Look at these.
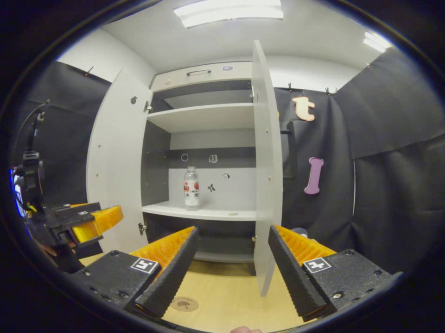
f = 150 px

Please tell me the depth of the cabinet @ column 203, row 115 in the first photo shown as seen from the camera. 59.1 centimeters
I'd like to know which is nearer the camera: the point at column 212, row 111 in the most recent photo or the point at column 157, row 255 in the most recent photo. the point at column 157, row 255 in the most recent photo
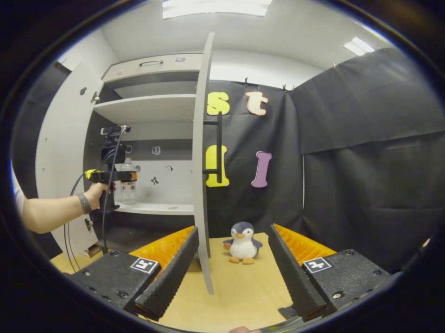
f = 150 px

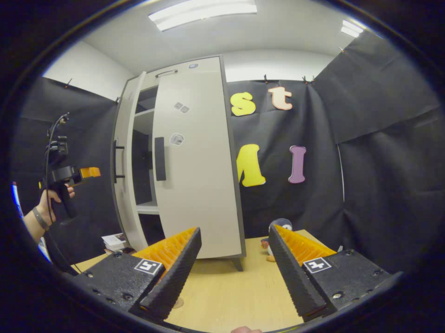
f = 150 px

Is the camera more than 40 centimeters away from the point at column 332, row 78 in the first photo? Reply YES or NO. YES
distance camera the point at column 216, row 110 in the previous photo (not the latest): 103.2 centimeters
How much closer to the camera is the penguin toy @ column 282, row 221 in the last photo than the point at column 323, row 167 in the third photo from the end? 27.9 centimeters
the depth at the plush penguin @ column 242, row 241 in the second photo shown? 64.6 centimeters
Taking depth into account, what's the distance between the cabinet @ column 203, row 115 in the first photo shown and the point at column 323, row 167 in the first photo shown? 87.9 centimeters
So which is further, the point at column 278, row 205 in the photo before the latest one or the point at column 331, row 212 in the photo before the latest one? the point at column 278, row 205 in the photo before the latest one
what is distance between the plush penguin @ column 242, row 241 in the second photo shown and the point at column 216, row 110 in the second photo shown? 98.9 centimeters
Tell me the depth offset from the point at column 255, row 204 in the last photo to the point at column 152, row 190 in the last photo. -15.9 centimeters
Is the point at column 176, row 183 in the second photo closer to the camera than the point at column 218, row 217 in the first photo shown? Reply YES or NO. NO
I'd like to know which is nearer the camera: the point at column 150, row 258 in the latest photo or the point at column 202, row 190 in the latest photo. the point at column 150, row 258 in the latest photo
